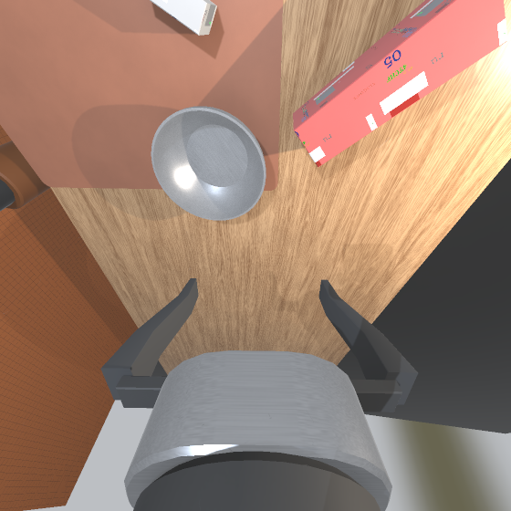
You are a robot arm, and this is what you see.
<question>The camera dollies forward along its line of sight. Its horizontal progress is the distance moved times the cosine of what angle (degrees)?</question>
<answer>45 deg</answer>
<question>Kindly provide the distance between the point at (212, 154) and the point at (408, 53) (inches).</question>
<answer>9.1 inches</answer>
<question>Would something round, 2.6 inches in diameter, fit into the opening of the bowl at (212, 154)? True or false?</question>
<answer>True</answer>
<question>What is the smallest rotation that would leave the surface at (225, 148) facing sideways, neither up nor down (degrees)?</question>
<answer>90 deg</answer>
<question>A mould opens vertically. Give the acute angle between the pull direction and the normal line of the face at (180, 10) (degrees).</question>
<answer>0 deg</answer>
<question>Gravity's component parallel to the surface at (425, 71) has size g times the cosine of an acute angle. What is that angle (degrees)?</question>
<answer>90 deg</answer>
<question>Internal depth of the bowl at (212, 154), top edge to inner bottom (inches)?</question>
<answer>1.9 inches</answer>
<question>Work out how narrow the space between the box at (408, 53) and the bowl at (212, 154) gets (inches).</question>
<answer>1.7 inches</answer>
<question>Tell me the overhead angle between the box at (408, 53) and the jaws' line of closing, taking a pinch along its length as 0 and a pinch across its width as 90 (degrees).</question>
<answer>40 deg</answer>
